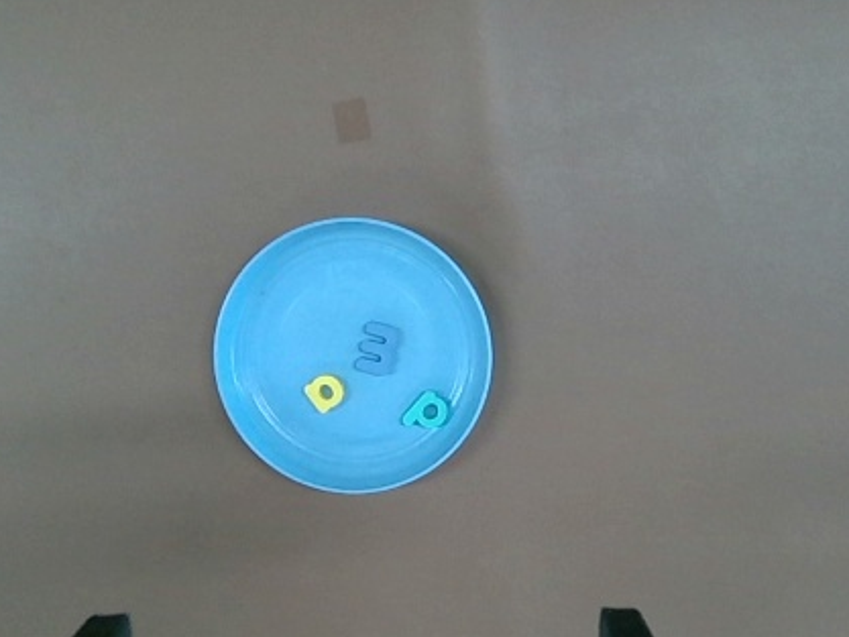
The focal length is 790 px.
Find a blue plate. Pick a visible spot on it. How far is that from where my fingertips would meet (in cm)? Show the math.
Where the fingertips would meet: at (370, 626), depth ≈ 16.4 cm
Blue plate: at (353, 334), depth ≈ 57.7 cm
Ahead = object depth − fingertip depth = 57.7 − 16.4 = 41.3 cm
Right of the fingertips ≈ -3.8 cm
Down from the fingertips ≈ -5.8 cm
Total distance = √(ahead² + right² + down²) = √(41.3² + (-3.8)² + (-5.8)²) = 41.9 cm
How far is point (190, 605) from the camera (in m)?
0.607
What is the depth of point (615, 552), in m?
0.595
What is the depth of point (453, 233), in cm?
57.3
